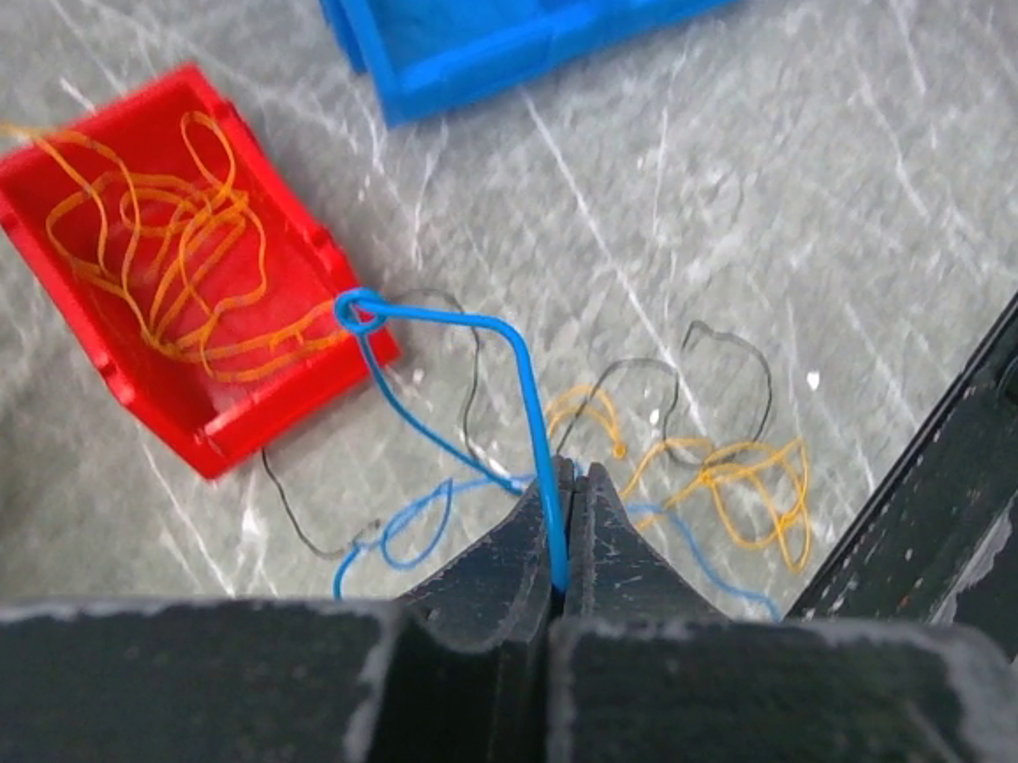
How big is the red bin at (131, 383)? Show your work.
Physical size ~ 18.4 cm
Edges: (88, 116), (296, 424)
Size in pixels = sqrt((296 - 88)**2 + (424 - 116)**2) = 372 px
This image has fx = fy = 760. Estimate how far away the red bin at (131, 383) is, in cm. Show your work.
Depth = focal length * physical size / size in pixels = 760 * 18.4 / 372 = 37.6 cm
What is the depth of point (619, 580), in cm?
8.6
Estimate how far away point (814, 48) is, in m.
0.548
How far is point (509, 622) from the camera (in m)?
0.072
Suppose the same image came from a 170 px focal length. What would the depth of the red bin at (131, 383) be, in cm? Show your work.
Depth = focal length * physical size / size in pixels = 170 * 18.4 / 372 = 8.4 cm
